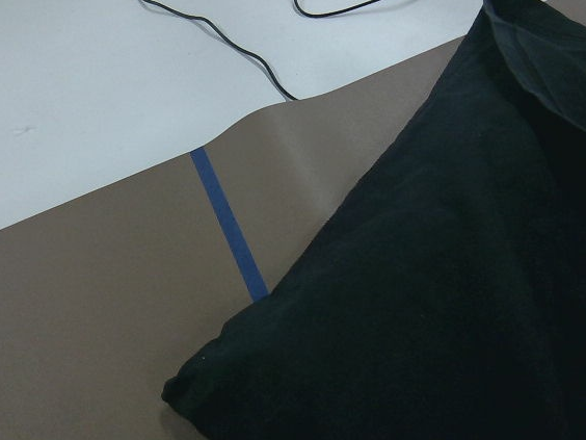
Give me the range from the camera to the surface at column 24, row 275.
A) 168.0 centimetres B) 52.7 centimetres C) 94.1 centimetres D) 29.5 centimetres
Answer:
D) 29.5 centimetres
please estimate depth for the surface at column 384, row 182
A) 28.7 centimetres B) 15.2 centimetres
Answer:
A) 28.7 centimetres
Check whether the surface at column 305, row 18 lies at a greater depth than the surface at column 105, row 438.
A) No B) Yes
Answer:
B) Yes
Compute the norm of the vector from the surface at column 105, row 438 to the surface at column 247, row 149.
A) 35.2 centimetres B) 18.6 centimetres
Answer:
B) 18.6 centimetres
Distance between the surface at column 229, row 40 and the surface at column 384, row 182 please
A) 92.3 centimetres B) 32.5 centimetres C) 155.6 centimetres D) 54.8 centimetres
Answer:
B) 32.5 centimetres
